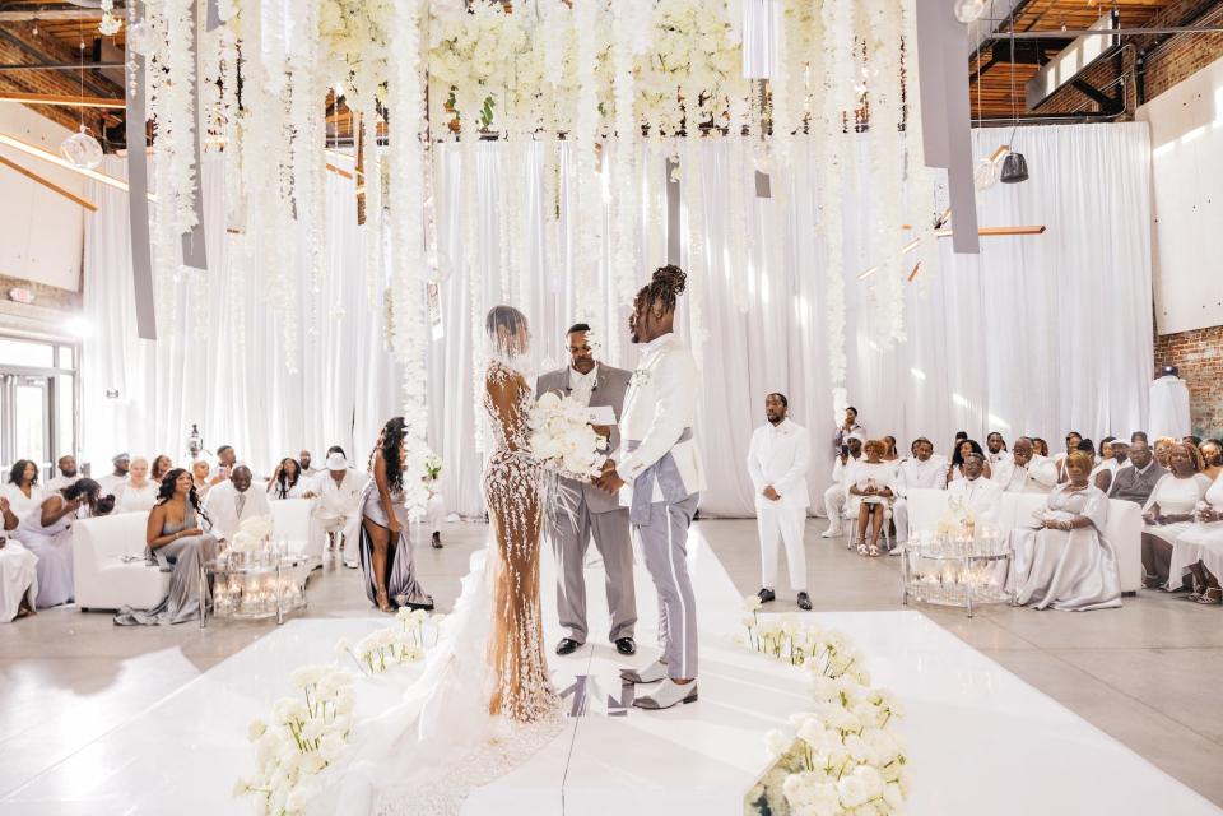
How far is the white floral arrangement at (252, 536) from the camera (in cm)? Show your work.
Edge pixels: (228, 540), (270, 540)
True size ≈ 29.9 cm
Size in the image = 270 − 228 = 42 px
Focal length ≈ 780 px
Depth = focal length × true size ÷ size in the image = 780 × 29.9 ÷ 42 = 555.3 cm
